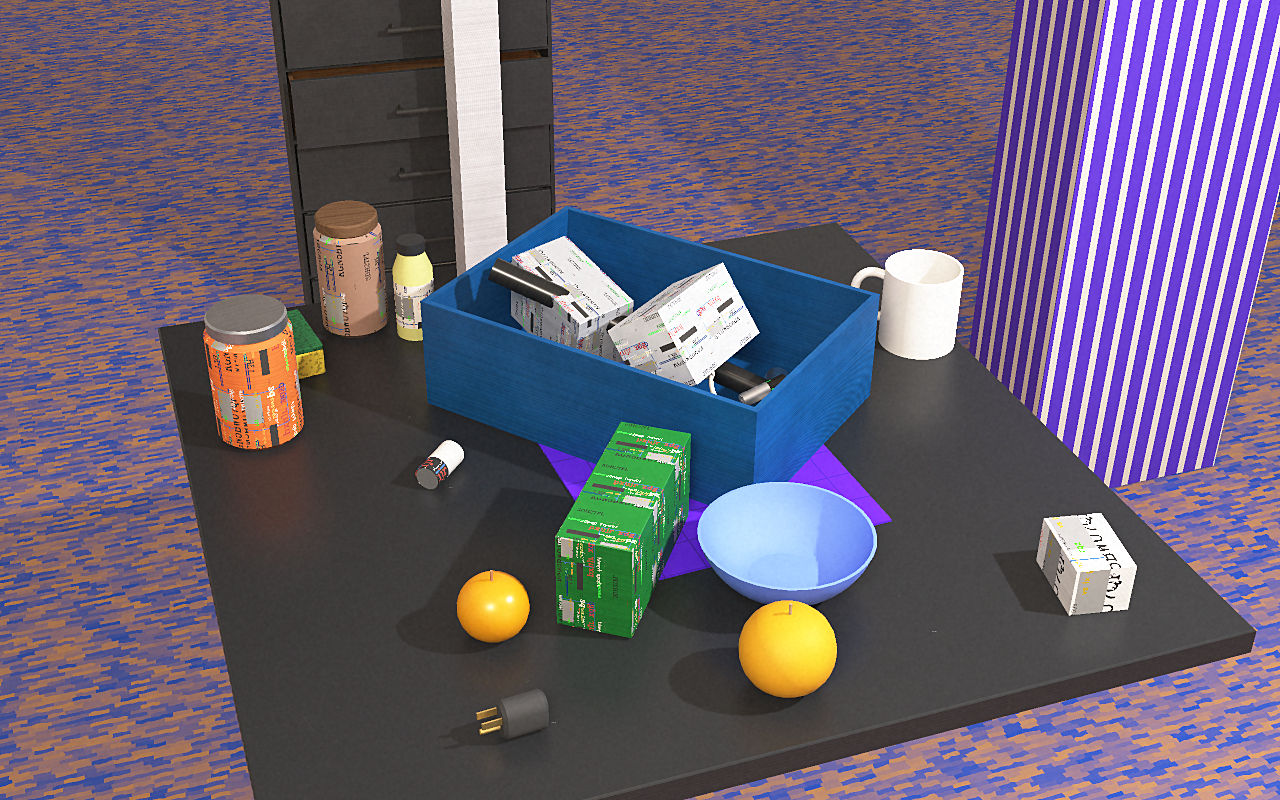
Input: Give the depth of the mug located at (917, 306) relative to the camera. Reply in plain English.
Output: 1.73 m.
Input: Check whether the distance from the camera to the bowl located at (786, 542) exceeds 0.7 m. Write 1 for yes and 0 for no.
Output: 1
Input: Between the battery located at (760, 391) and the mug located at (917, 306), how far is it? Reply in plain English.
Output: About 0.24 m, straight-line.
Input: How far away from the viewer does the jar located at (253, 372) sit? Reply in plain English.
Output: Around 1.55 m.
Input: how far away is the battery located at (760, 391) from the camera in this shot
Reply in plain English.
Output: I'd say 1.59 m.
